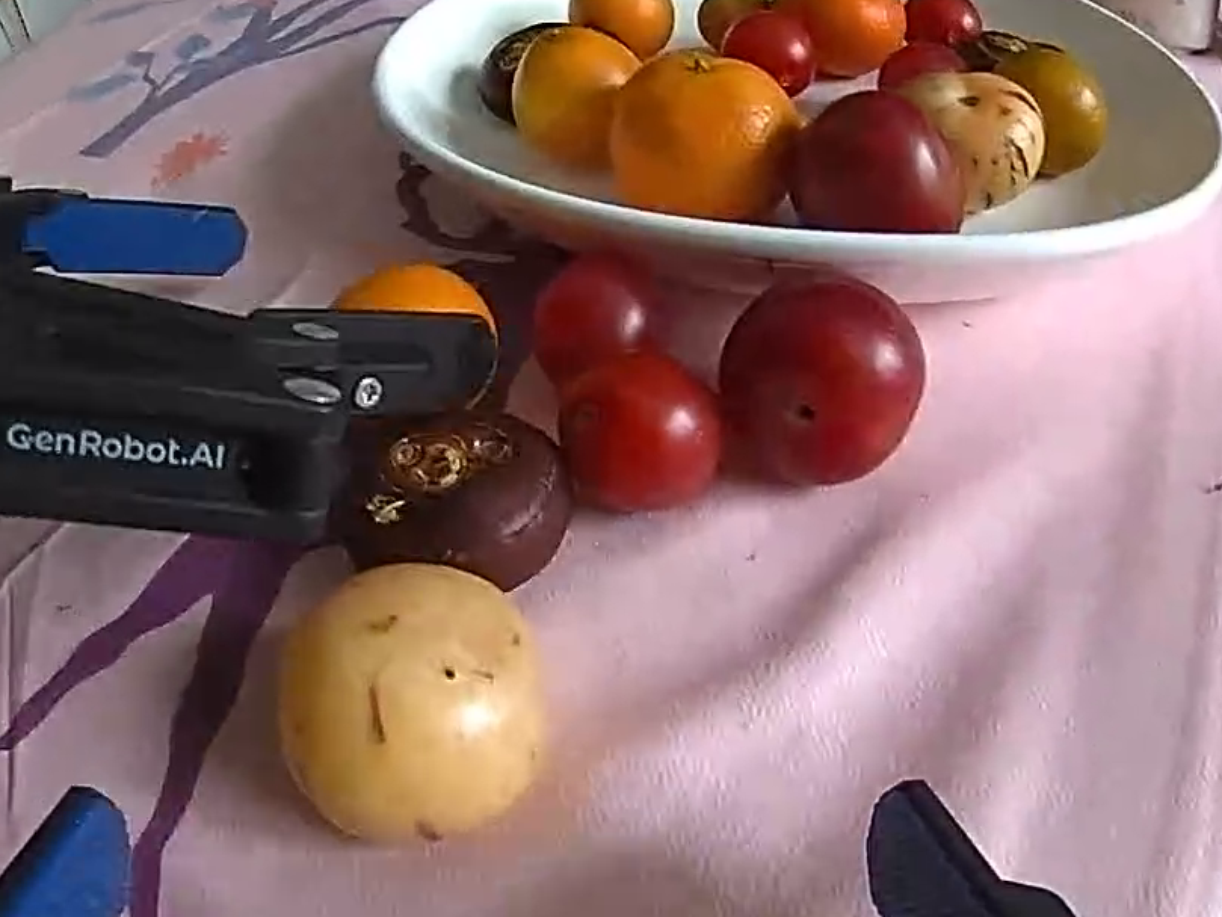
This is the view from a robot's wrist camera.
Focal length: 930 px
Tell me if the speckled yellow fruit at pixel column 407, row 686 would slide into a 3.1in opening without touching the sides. yes
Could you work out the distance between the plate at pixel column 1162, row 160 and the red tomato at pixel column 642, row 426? approx. 7.2in
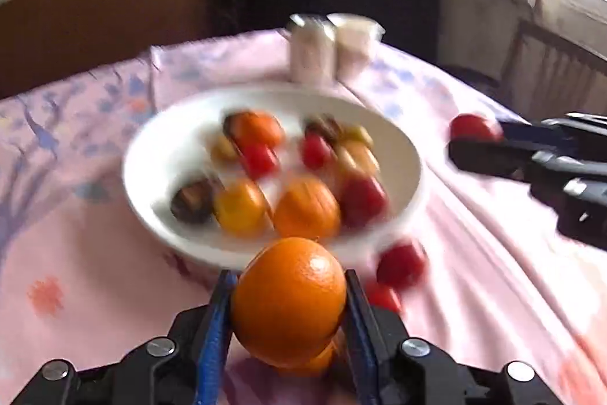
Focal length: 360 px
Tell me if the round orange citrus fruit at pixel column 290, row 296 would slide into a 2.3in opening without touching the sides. yes
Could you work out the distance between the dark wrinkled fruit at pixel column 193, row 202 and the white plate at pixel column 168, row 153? approx. 3.5in
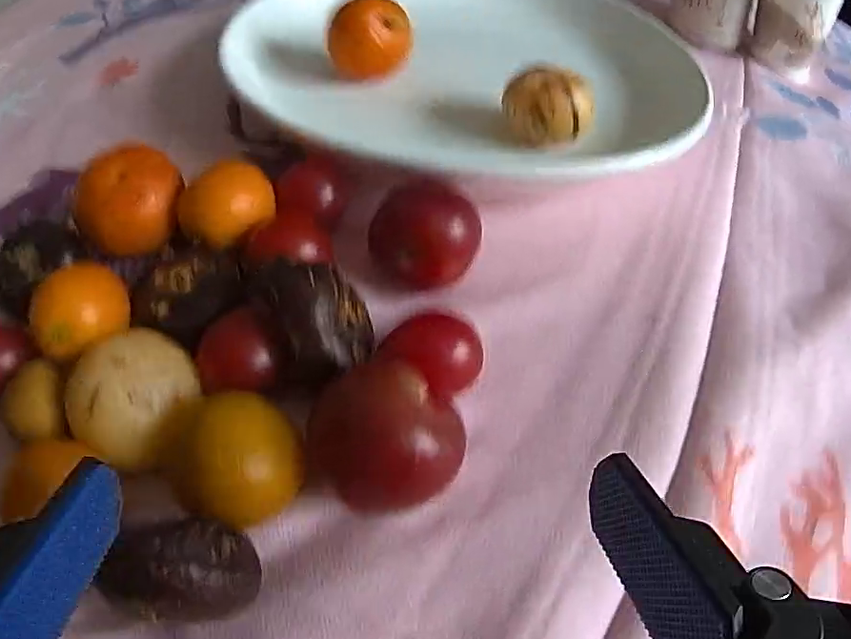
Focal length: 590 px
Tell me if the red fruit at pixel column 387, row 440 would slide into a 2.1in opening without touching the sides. yes
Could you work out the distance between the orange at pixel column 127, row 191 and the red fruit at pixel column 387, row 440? approx. 5.3in
